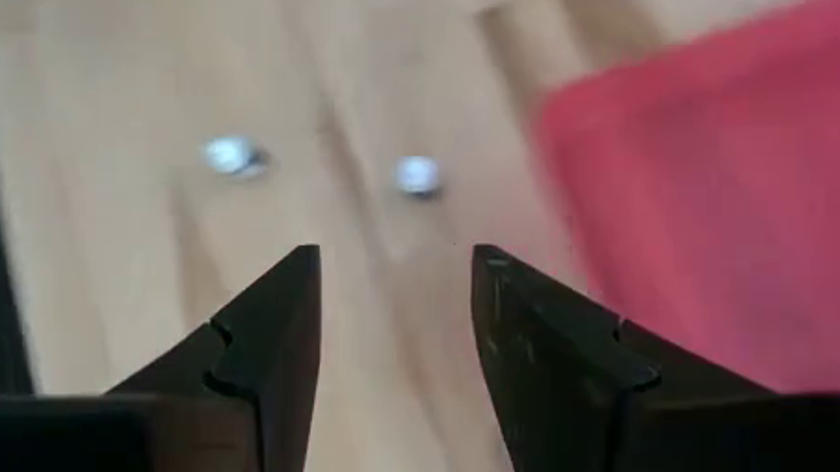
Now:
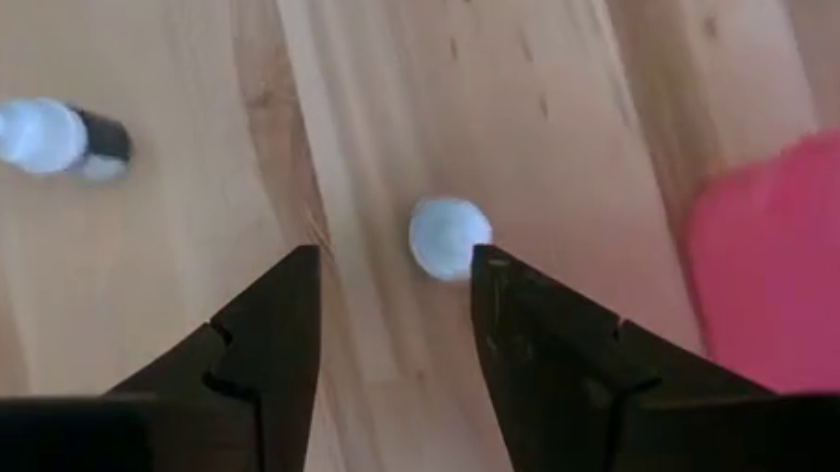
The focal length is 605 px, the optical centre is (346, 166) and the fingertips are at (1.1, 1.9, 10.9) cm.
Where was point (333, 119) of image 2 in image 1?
[357, 133]
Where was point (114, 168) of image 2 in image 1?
[261, 168]
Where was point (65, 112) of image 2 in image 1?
[242, 141]
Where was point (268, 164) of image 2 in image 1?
[329, 159]
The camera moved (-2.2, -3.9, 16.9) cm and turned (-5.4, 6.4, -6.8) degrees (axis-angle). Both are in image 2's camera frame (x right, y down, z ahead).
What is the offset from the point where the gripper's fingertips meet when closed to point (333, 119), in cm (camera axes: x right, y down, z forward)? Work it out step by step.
Match in image 1: (357, 133)
Lens distortion: small
Corrected for the turn = (357, 133) rotated by (5.4, -6.4, 6.8) degrees = (296, 73)
Disparity in y = 73 - 119 = -46 px
Pixels from centre = 73 - 166 = -93 px
Depth = (focal length * move down - pixels from centre * move ahead) / disparity = (605 * (-3.9) - (-93) * 16.9) / (-46) = (-2359.5 - (-1571.7)) / (-46) = -787.8 / (-46) = 17.1 cm
Right of the camera = (x - centre x) * depth / focal length = (333 - 346) * 17.1 / 605 = -0.4 cm
Down from the camera = (y - centre y) * depth / focal length = (119 - 166) * 17.1 / 605 = -1.3 cm
From the fingertips = (right, down, depth) - fingertips = (-0.4, -1.3, 17.1) - (1.1, 1.9, 10.9) = (-1.5, -3.2, 6.2) cm
Between the fingers? no
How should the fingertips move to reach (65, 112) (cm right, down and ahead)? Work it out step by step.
Match in image 1: (242, 141)
Lens distortion: small
Corrected for the turn = (242, 141) rotated by (5.4, -6.4, 6.8) degrees = (177, 65)
Disparity in x = 177 - 65 = 112 px
Pixels from centre = 177 - 346 = -169 px
Depth = (focal length * move right - pixels from centre * move ahead) / disparity = (605 * (-2.2) - (-169) * 16.9) / 112 = (-1331 - (-2856.1)) / 112 = 1525.1 / 112 = 13.6 cm
Right of the camera = (x - centre x) * depth / focal length = (65 - 346) * 13.6 / 605 = -6.3 cm
Down from the camera = (y - centre y) * depth / focal length = (112 - 166) * 13.6 / 605 = -1.2 cm
From the fingertips = (right, down, depth) - fingertips = (-6.3, -1.2, 13.6) - (1.1, 1.9, 10.9) = (-7.4, -3.1, 2.7) cm
Between the fingers? no
